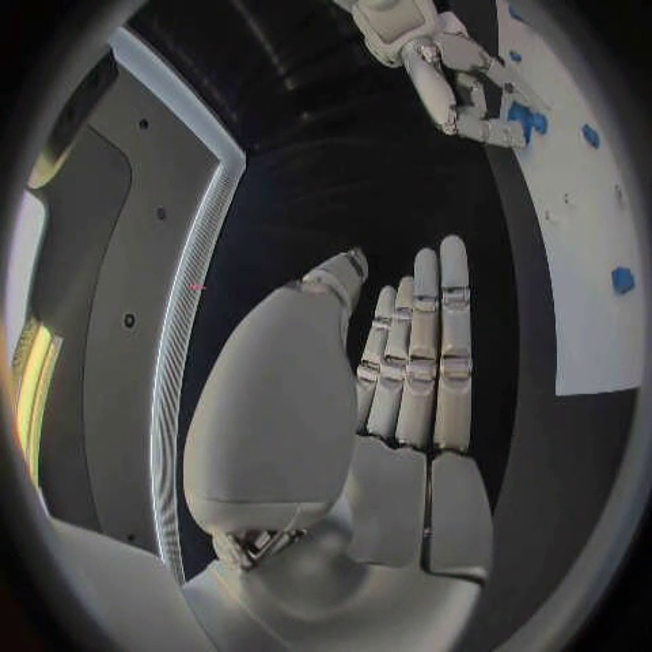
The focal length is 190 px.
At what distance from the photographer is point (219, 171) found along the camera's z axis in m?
1.11

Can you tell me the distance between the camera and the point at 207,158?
100.5cm
